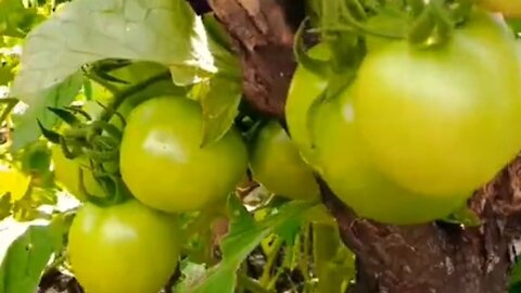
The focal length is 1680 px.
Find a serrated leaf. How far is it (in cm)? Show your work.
Position in the image: (42, 111)
Endpoints: (11, 147), (80, 74)
Span in pixels = sqrt((80 - 11)^2 + (147 - 74)^2) = 100 px
Real span ≈ 4.9 cm
Depth = focal length * real span / span in pixels = 1680 * 4.9 / 100 = 82.3 cm
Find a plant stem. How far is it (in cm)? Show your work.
Position in the image: (130, 92)
Endpoints: (100, 116), (168, 71)
Span in pixels = sqrt((168 - 100)^2 + (116 - 71)^2) = 82 px
Real span ≈ 3.9 cm
Depth = focal length * real span / span in pixels = 1680 * 3.9 / 82 = 79.9 cm
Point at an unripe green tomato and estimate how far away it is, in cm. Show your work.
Position in the image: (355, 157)
Endpoints: (290, 94), (418, 223)
Span in pixels = sqrt((418 - 290)^2 + (223 - 94)^2) = 182 px
Real span ≈ 6.9 cm
Depth = focal length * real span / span in pixels = 1680 * 6.9 / 182 = 63.7 cm
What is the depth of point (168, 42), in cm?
72.7
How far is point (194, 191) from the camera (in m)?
0.756
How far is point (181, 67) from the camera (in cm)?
73.3
